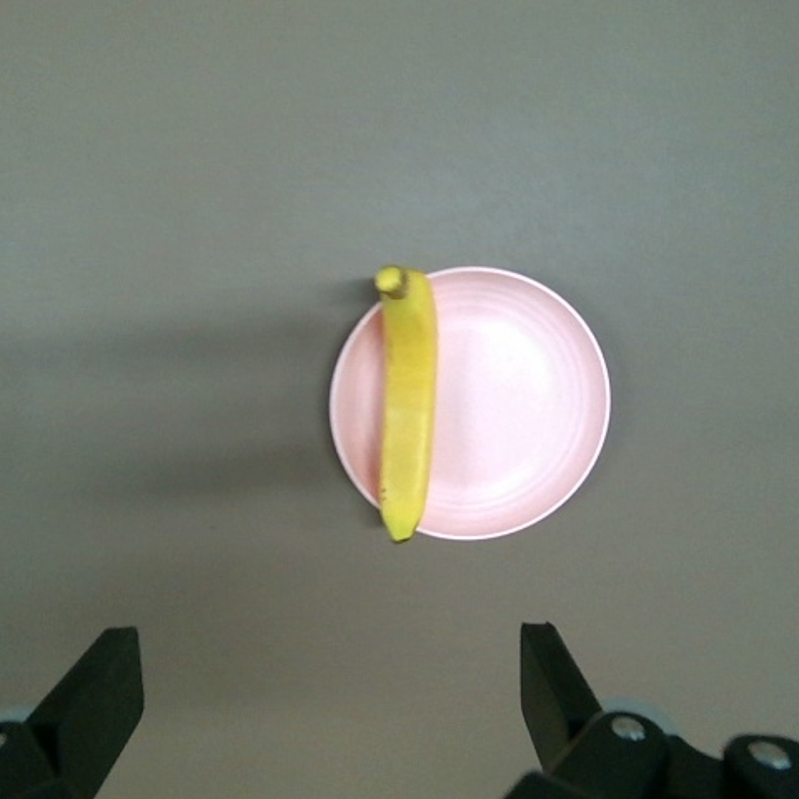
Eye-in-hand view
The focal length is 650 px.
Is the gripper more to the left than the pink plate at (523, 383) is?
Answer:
Yes
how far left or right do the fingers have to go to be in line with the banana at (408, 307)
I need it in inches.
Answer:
Right: 1.4 in
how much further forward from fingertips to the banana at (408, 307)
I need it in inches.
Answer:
About 10.0 in
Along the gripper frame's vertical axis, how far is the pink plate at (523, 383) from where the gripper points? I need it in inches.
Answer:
Up: 1.5 in
